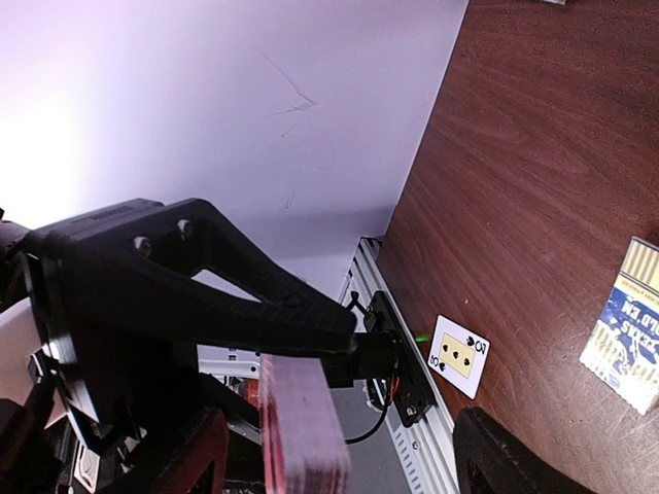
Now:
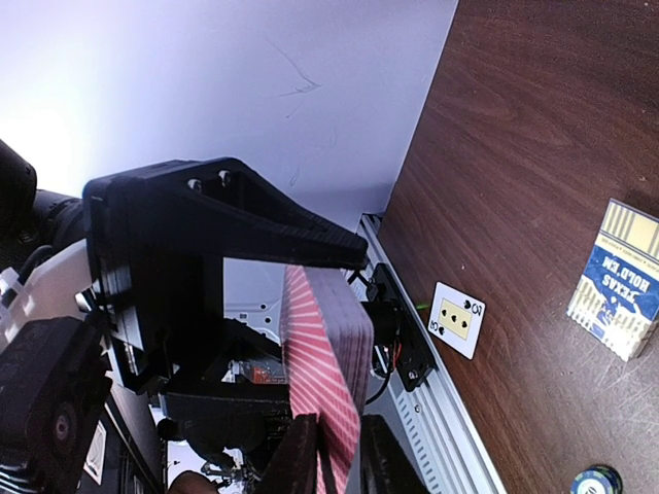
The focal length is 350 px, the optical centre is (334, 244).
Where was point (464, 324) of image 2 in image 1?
[467, 362]
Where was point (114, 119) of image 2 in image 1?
[103, 136]
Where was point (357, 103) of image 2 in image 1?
[356, 122]
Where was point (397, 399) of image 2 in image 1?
[395, 434]
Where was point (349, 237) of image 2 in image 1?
[332, 315]
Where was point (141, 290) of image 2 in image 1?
[88, 363]
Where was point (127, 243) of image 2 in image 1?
[68, 313]
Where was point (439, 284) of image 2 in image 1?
[440, 317]
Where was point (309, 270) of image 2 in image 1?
[279, 361]
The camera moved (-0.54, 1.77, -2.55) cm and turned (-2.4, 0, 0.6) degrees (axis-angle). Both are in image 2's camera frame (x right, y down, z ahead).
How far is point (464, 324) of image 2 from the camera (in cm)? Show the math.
Same point in image 1: (467, 362)
Lens distortion: too large to triangulate
Depth ≈ 35.6 cm
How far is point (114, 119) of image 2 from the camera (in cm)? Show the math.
Same point in image 1: (103, 136)
Lens distortion: too large to triangulate
Depth ≈ 43.2 cm
